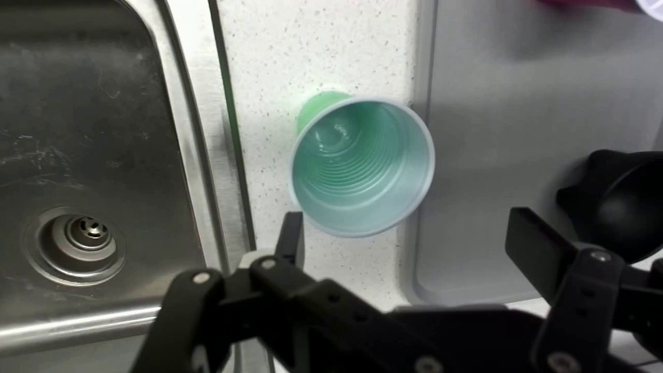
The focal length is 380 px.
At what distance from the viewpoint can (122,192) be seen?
45.8cm

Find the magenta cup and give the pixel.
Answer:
[601, 1]

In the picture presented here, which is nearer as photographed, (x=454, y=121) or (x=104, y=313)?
(x=454, y=121)

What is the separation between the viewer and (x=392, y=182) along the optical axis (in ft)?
0.897

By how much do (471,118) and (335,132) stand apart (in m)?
0.131

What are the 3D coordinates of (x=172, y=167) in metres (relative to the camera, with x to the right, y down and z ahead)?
(-0.194, -0.018, 0.452)

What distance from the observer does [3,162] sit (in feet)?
1.380

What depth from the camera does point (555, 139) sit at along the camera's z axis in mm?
386

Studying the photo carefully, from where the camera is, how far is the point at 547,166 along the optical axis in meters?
0.397

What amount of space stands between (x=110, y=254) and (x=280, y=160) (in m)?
0.317

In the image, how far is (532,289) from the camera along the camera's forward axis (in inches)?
18.47

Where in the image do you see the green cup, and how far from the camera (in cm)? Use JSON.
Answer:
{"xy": [362, 171], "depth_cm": 30.7}

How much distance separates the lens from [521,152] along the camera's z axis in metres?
0.385

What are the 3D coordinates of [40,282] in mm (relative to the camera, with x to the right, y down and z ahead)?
(-380, 129, 488)

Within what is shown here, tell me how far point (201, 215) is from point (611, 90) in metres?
0.416

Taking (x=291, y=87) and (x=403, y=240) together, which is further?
(x=403, y=240)

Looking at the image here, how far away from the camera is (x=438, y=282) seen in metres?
0.435

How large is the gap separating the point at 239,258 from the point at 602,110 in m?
0.392

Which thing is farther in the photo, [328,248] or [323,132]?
[328,248]
